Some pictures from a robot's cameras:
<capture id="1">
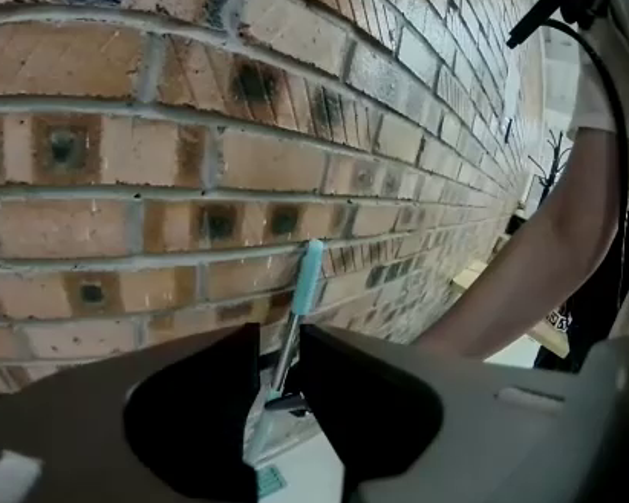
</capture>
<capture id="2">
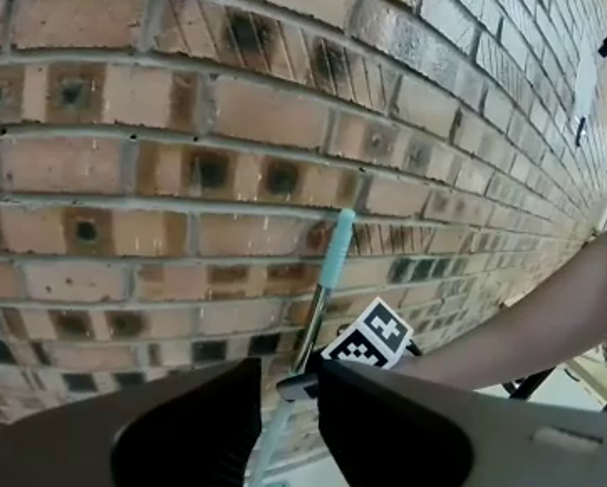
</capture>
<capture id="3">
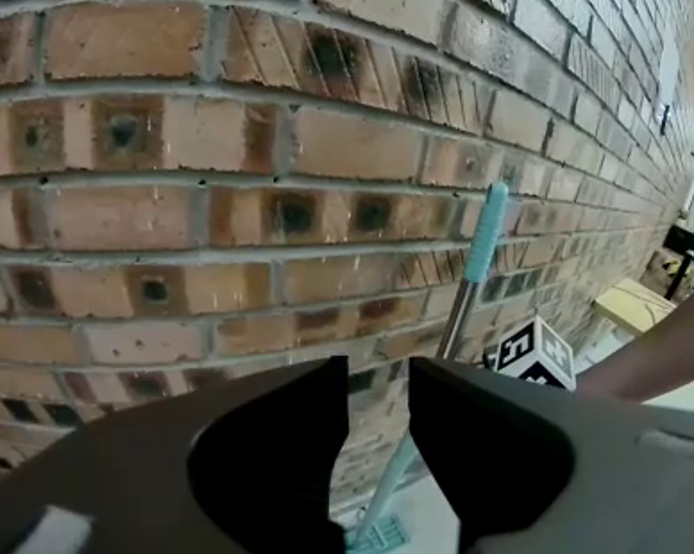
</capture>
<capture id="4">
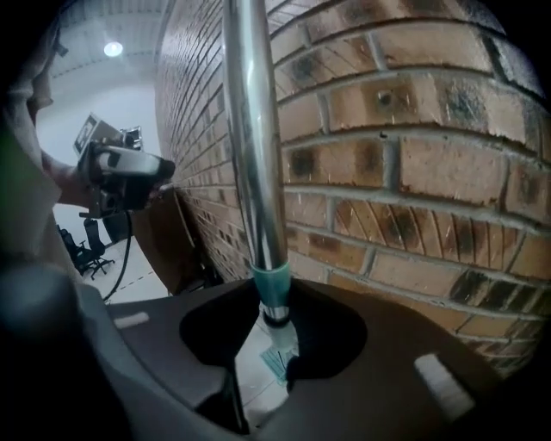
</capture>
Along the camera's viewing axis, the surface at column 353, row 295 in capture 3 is 281 mm out.
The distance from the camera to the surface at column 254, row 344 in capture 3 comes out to 268 mm.
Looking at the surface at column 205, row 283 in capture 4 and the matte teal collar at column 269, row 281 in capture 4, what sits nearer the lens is the matte teal collar at column 269, row 281 in capture 4.
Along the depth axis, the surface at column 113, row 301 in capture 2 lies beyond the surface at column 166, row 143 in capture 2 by 42 mm.
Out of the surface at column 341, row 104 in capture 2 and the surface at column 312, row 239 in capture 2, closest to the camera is the surface at column 341, row 104 in capture 2.
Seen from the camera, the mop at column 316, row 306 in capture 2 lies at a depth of 330 mm.
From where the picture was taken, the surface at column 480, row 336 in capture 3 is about 464 mm away.
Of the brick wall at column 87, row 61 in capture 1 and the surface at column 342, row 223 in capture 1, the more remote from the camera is the surface at column 342, row 223 in capture 1.
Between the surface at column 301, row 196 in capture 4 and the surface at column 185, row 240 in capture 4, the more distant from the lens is the surface at column 185, row 240 in capture 4.
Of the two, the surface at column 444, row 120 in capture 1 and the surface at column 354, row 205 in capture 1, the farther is the surface at column 444, row 120 in capture 1.
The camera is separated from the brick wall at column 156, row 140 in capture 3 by 143 mm.
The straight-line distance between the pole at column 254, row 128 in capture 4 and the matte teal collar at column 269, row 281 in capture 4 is 90 mm.
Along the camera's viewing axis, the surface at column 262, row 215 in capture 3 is 199 mm out.
